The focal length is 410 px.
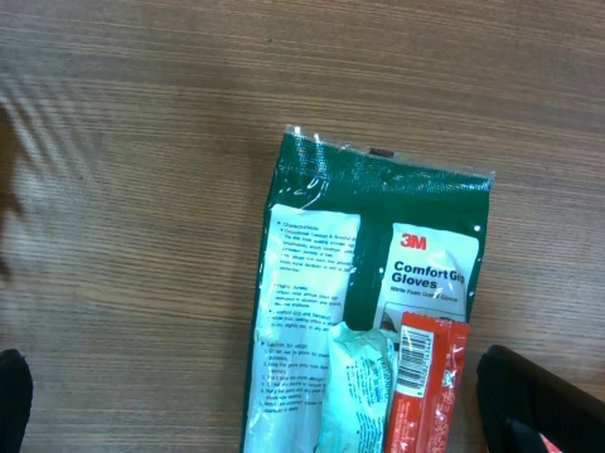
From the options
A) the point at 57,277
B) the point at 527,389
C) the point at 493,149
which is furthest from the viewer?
the point at 493,149

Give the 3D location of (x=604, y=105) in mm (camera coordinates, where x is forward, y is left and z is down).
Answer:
(299, -206, -84)

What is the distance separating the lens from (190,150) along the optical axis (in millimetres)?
240

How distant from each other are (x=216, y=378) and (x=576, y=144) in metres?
0.282

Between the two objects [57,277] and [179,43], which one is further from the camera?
[179,43]

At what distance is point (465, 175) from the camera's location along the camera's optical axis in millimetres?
265

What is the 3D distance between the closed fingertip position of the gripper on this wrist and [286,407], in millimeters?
141

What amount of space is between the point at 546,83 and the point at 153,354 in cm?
30.9

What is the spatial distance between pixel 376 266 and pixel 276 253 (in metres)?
0.058

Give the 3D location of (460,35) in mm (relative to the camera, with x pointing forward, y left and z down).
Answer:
(280, -104, -126)

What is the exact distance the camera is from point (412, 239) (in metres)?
0.245

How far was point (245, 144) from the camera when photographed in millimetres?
247

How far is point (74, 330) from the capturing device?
22.0 centimetres

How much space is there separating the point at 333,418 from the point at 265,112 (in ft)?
0.584

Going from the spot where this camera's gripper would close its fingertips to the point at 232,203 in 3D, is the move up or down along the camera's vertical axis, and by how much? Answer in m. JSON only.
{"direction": "up", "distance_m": 0.048}

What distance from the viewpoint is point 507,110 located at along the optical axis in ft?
0.931

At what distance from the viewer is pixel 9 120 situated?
8.62 inches

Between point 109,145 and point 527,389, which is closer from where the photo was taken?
point 527,389

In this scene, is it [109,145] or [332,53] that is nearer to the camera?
[109,145]

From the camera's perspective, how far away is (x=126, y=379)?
8.84 inches

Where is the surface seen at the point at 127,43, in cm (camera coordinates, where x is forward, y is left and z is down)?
(23.5, 10.4, -11.0)

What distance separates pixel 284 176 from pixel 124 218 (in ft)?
0.315

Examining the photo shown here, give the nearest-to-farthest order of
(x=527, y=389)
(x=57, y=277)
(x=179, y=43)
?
1. (x=527, y=389)
2. (x=57, y=277)
3. (x=179, y=43)

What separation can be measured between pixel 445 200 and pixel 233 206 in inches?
5.00

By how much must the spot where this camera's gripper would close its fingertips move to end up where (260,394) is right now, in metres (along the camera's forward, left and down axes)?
(0.126, 0.013, 0.057)

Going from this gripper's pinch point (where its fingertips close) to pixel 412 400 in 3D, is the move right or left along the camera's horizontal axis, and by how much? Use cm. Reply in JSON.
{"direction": "right", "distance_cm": 6.3}

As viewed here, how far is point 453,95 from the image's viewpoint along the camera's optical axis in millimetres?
276
